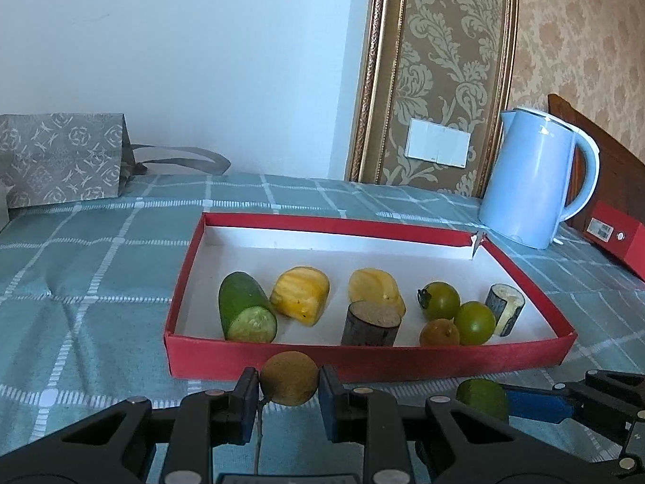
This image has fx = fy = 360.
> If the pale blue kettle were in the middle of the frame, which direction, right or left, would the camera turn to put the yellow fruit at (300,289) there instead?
Left
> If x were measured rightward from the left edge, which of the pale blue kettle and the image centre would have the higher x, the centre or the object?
The object
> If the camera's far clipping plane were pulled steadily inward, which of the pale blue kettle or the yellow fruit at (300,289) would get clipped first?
The pale blue kettle
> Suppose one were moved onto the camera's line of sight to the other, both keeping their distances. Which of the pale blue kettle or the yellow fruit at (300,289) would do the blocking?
The yellow fruit
